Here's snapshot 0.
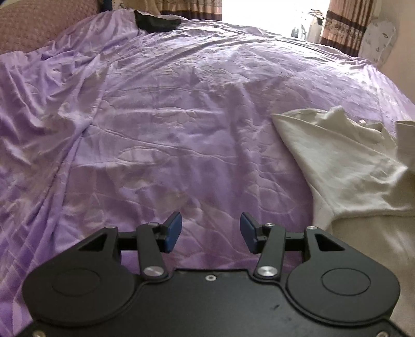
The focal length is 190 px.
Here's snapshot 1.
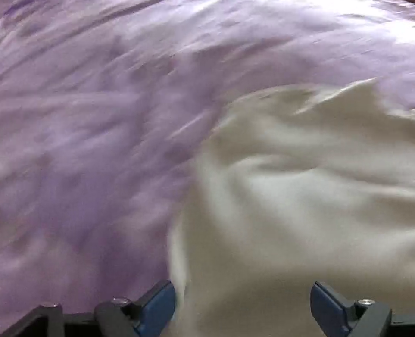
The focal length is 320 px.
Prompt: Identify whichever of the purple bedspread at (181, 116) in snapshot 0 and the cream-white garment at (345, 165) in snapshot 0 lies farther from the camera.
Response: The purple bedspread is further.

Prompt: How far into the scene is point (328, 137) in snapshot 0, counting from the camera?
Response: I'd say 30.1 cm.

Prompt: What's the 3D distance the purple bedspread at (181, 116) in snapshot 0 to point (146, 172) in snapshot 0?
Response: ~12.4 cm

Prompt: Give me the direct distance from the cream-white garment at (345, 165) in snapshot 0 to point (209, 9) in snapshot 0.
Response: Best guess: 159.0 cm.

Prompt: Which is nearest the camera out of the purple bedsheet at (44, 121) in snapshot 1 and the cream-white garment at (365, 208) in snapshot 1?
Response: The cream-white garment, I think.

